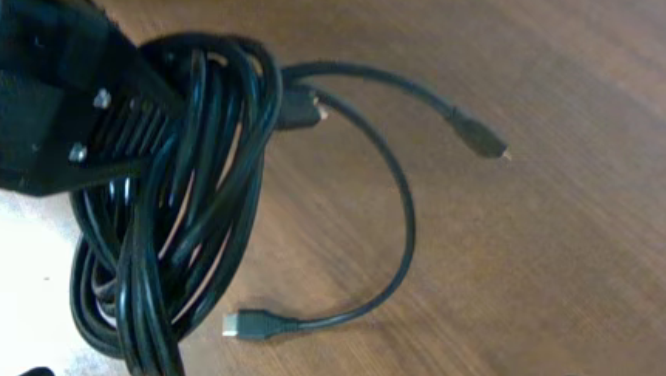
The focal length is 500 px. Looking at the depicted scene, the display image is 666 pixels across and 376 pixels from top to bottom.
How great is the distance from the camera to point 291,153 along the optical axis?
415 millimetres

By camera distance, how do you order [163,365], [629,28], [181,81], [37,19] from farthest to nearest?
[629,28]
[181,81]
[163,365]
[37,19]

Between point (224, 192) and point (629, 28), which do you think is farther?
point (629, 28)

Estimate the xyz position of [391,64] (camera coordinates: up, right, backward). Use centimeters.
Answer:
(10.8, 5.1, -45.2)

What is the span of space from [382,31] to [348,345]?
289 millimetres

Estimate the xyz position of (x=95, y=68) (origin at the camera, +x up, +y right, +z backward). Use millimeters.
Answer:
(35, -71, -149)

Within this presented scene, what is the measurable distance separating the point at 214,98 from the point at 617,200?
0.32 metres

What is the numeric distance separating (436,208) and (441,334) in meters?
0.10

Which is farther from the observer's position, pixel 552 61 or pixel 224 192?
pixel 552 61

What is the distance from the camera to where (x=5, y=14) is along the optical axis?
0.12 m

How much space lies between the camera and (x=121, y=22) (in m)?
0.52

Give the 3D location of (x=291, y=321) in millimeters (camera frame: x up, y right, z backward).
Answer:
(-93, -29, -343)

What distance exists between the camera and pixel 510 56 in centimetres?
44.3

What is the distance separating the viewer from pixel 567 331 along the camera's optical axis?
0.32 m

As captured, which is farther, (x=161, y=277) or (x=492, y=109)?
(x=492, y=109)

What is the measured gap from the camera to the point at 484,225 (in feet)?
1.20

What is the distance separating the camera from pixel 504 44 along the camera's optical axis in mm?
451

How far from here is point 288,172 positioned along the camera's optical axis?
1.333 feet

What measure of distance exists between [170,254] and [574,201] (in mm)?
309

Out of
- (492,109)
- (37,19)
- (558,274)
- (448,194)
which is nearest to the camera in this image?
(37,19)

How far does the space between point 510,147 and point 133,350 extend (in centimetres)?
32.5

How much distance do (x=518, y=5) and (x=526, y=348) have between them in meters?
0.31

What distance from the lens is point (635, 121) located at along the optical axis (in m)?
0.40
